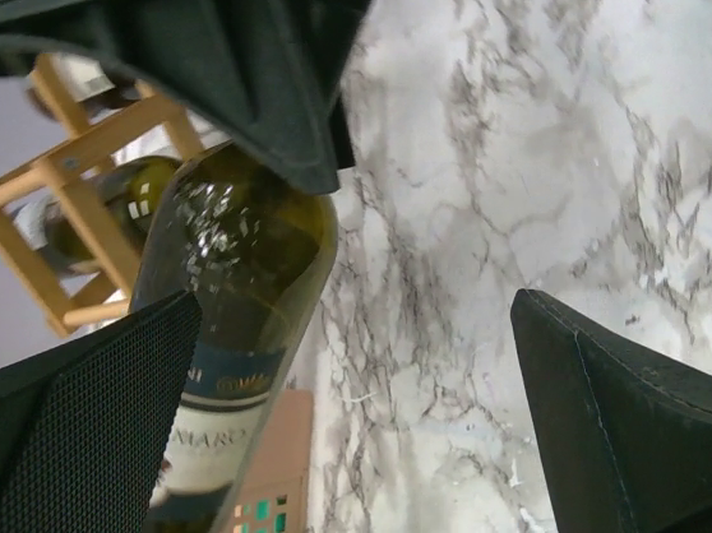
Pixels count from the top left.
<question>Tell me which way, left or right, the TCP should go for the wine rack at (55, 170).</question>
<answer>Left.</answer>
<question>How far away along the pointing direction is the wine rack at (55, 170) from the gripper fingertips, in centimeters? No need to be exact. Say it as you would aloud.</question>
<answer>Sixteen centimetres.</answer>
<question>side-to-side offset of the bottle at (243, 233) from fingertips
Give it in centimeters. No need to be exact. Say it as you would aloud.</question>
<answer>Five centimetres left.</answer>
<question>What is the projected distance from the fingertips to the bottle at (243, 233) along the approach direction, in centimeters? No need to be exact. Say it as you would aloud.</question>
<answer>Five centimetres.</answer>
